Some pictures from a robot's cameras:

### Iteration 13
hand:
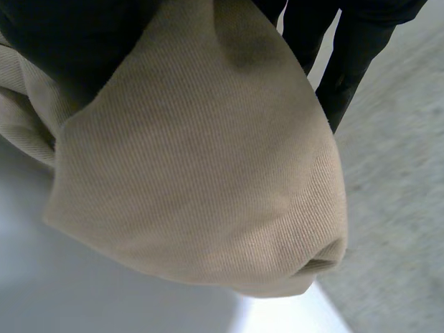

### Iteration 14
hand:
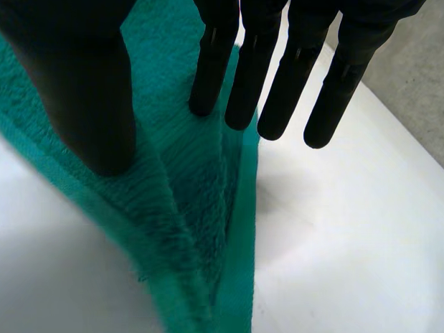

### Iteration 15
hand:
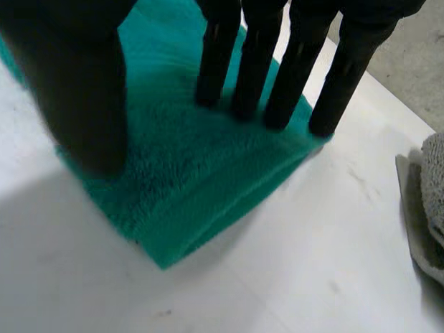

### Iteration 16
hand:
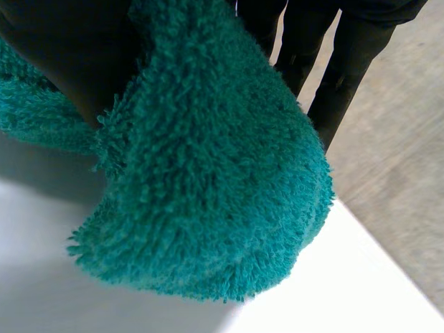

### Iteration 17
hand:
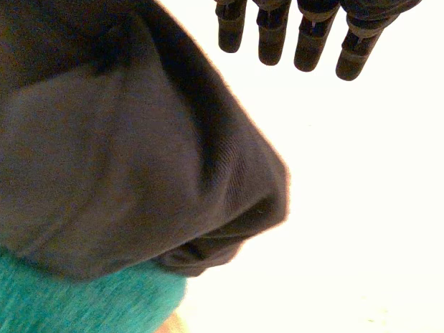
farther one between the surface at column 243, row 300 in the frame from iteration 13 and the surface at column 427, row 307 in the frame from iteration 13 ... The surface at column 427, row 307 in the frame from iteration 13.
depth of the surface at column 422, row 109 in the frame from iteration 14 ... 0.541 meters.
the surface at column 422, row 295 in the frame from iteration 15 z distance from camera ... 0.185 meters.
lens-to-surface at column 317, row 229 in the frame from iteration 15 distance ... 0.173 meters.
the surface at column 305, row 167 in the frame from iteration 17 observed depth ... 0.525 meters.
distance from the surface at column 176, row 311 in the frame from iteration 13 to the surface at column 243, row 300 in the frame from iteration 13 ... 0.092 meters.
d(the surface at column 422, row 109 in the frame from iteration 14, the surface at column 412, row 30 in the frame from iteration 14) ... 0.152 meters.
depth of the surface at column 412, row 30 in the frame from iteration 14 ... 0.539 meters.
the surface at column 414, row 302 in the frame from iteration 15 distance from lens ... 0.177 meters.
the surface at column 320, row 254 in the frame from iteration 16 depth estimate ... 0.282 meters.
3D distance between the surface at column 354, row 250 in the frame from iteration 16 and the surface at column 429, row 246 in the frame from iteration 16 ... 0.221 meters.
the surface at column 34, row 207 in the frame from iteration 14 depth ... 0.115 meters.
